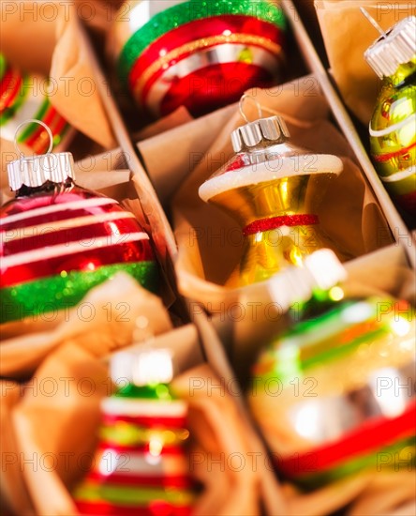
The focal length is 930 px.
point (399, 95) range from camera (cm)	28.3
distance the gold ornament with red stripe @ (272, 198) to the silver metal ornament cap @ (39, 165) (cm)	7.3
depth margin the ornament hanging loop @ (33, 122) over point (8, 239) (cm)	5.5
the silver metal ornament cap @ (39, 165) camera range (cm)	29.0
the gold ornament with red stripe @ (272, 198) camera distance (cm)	28.6
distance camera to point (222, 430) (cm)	24.9
